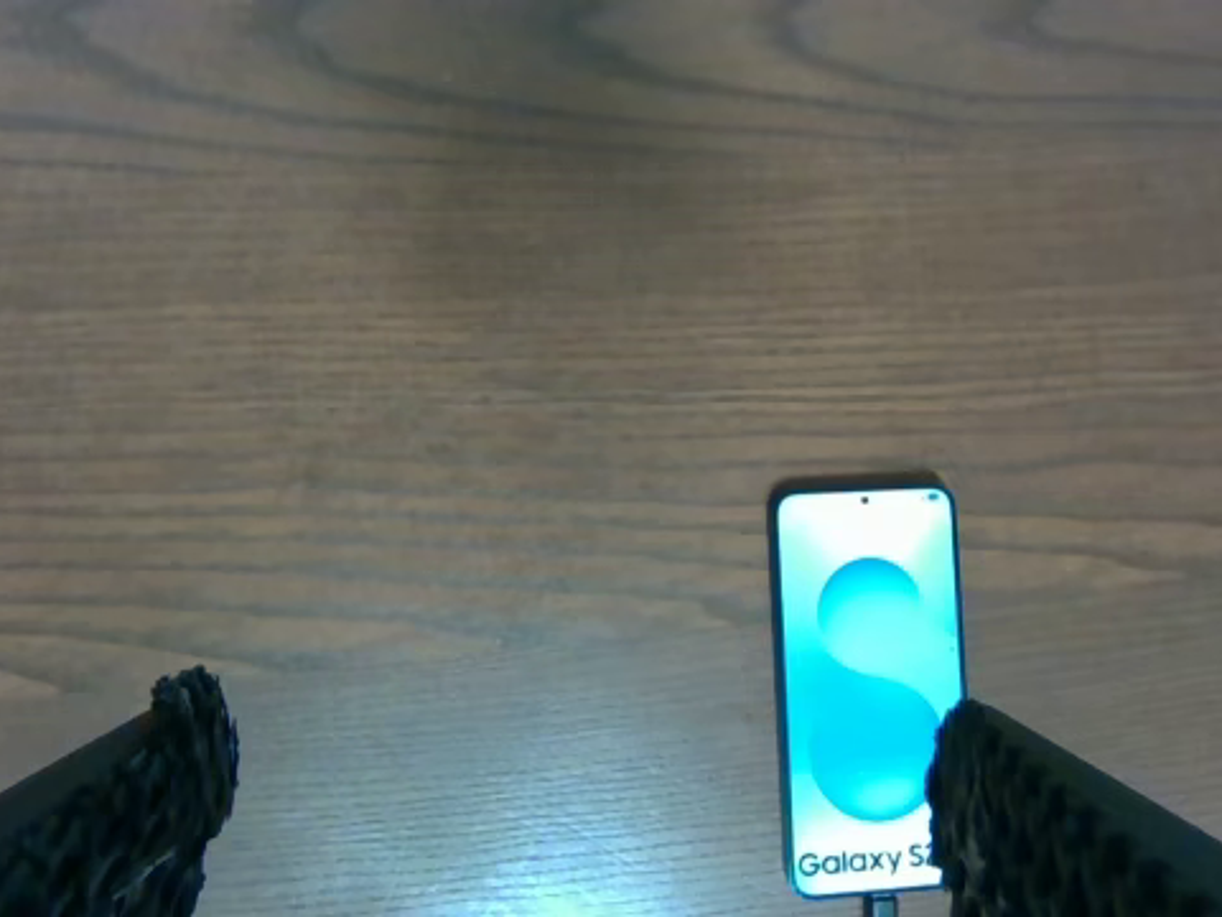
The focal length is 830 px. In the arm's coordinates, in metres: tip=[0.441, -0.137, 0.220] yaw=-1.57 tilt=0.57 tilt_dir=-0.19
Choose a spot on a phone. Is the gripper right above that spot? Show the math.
Phone: pixel (864, 531)
Going straight down, the gripper lands at: (506, 604)
Offset right in the picture: about 0.139 m
Offset up in the picture: about 0.030 m
Picture right, in the arm's axes = (cos(yaw), sin(yaw)) = (cos(-1.57), sin(-1.57)) = (0.001, -1.000)
Picture up, in the arm's axes = (-sin(yaw), cos(yaw)) = (1.000, 0.001)
Move = offset right * picture right + offset up * picture up = 0.139 * (0.001, -1.000) + 0.030 * (1.000, 0.001) = (0.030, -0.139) m
Goal = tip + move = (0.441, -0.137) + (0.030, -0.139) = (0.471, -0.276) m
Distance to move = sqrt(0.030^2 + (-0.139)^2) = 0.142 m
Lined up (within 0.02 m)? 0.142 >= 0.02, so no
